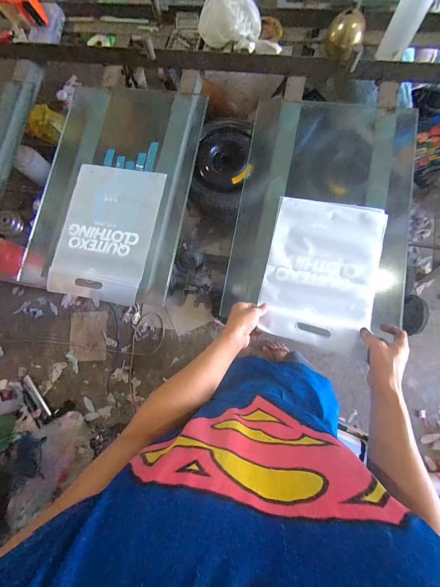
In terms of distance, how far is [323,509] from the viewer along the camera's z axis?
21.8cm

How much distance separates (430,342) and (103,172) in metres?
1.781

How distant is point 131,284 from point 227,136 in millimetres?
985

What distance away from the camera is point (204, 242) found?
1.488 m

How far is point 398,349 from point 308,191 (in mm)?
962

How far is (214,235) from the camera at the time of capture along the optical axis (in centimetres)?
145.2

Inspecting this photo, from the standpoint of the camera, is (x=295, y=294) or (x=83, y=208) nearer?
(x=295, y=294)

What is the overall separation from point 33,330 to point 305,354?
5.471 ft

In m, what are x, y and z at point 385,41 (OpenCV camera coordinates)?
(0.417, -0.637, 0.625)

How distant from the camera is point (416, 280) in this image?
1391mm

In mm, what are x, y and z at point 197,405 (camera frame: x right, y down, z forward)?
(-39, 194, 429)

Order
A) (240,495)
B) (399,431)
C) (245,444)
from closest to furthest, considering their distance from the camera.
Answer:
1. (240,495)
2. (245,444)
3. (399,431)

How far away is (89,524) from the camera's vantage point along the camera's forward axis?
0.185m

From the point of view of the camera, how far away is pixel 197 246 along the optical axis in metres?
1.503

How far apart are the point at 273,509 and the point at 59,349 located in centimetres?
164.9

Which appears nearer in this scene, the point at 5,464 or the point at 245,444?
the point at 245,444

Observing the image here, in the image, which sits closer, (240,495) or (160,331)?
(240,495)

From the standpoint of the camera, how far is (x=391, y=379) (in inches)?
16.90

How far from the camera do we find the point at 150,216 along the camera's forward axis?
2.141ft

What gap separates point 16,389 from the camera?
1.398m

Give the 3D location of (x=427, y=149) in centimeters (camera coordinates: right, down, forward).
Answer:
(93.8, -65.2, 112.1)

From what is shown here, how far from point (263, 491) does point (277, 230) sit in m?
0.519

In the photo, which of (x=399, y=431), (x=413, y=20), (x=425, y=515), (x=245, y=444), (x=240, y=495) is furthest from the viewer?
(x=413, y=20)
